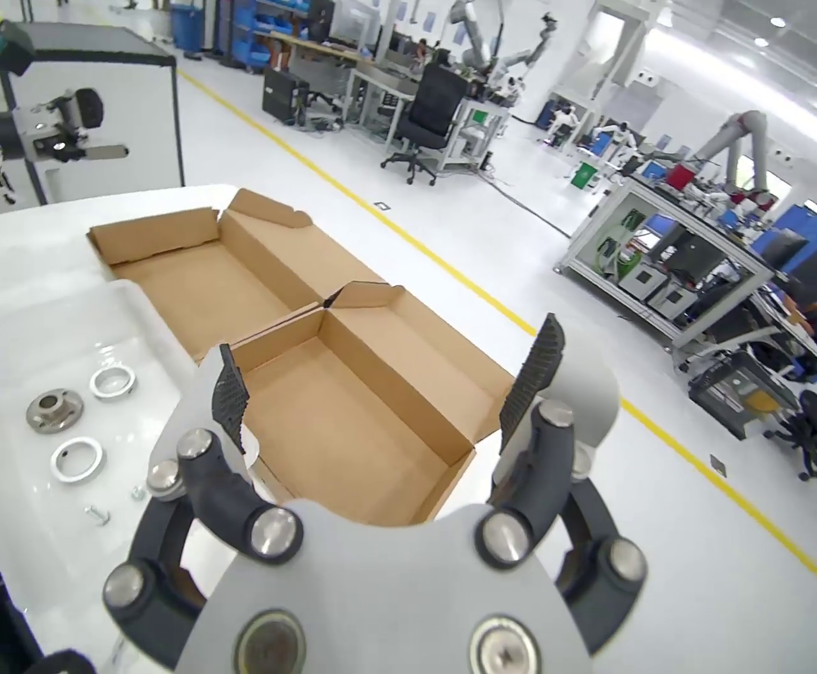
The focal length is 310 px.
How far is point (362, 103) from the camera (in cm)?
383.2
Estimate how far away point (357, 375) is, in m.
0.515
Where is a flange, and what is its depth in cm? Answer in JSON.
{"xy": [112, 382], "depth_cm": 38.7}
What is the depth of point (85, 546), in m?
0.277
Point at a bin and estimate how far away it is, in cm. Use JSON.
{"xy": [186, 17], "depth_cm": 350.7}
